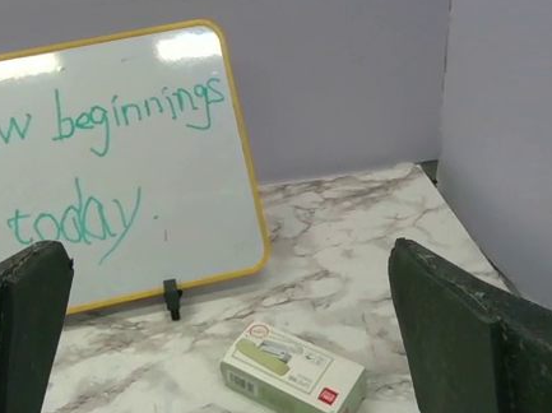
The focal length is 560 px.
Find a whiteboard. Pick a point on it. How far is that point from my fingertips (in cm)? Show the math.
Where the fingertips would meet: at (227, 252), depth: about 14.9 cm
Whiteboard: at (75, 139), depth: about 57.7 cm
Ahead = object depth - fingertip depth = 57.7 - 14.9 = 42.8 cm
Right of the fingertips: about -17.3 cm
Down from the fingertips: about -6.3 cm
Straight-line distance = sqrt(ahead^2 + right^2 + down^2) = sqrt(42.8^2 + (-17.3)^2 + (-6.3)^2) = 46.6 cm
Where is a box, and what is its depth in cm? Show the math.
Position in the image: (290, 375)
Edges: (231, 345), (357, 408)
Apparent size = sqrt((357 - 231)^2 + (408 - 345)^2) = 141 px
True size: about 11.6 cm
Depth = focal length * true size / apparent size = 560 * 11.6 / 141 = 46.1 cm
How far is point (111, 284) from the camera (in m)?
0.562
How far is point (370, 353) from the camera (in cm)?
50.6
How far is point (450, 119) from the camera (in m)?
0.731
